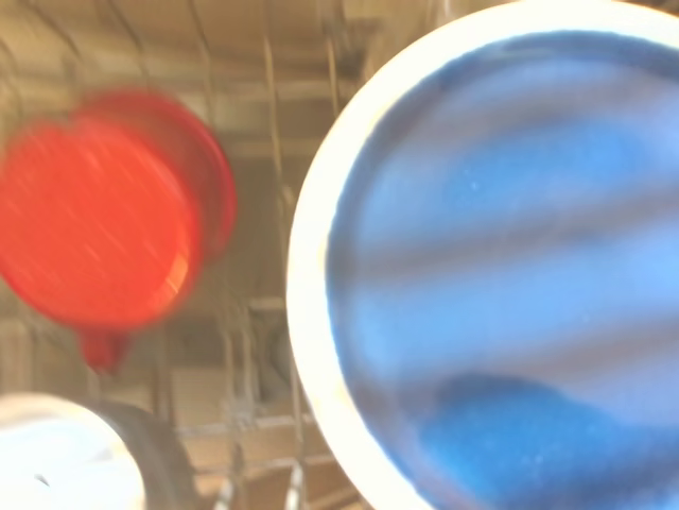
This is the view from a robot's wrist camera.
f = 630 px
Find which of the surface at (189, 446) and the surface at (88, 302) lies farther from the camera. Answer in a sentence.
Given the surface at (189, 446) and the surface at (88, 302), the farther one from the lens is the surface at (189, 446).
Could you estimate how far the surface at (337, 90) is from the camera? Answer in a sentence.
The surface at (337, 90) sits 35.1 centimeters from the camera.
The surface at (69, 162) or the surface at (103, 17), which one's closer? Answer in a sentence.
Checking the surface at (103, 17) against the surface at (69, 162), the one with less depth is the surface at (69, 162).
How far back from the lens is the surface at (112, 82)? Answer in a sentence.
The range from the camera to the surface at (112, 82) is 33.6 centimeters.
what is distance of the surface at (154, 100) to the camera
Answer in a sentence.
The camera is separated from the surface at (154, 100) by 30.7 centimeters.
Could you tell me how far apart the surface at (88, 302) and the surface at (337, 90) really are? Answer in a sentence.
Going straight from the surface at (88, 302) to the surface at (337, 90) covers 17.7 centimeters.
